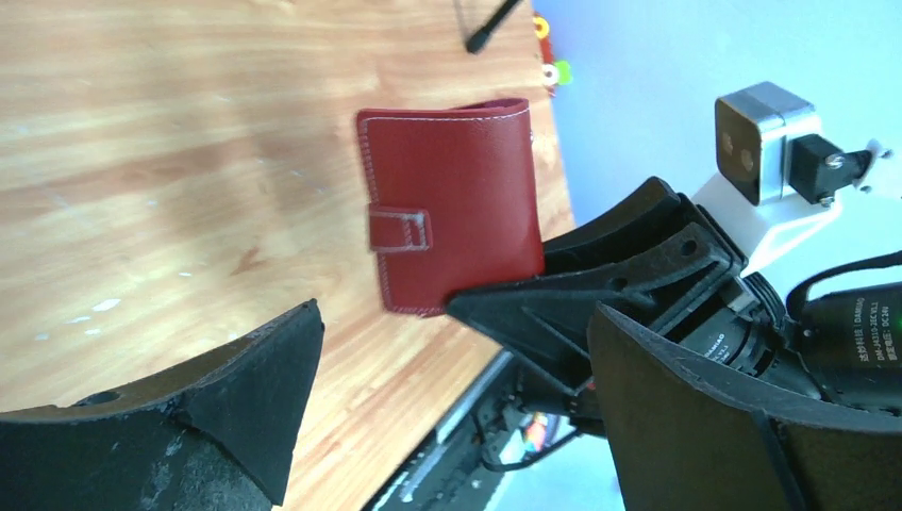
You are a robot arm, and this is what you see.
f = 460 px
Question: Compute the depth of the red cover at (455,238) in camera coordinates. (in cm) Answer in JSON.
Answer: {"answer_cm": 20.2}

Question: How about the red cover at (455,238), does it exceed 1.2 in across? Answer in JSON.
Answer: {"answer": true}

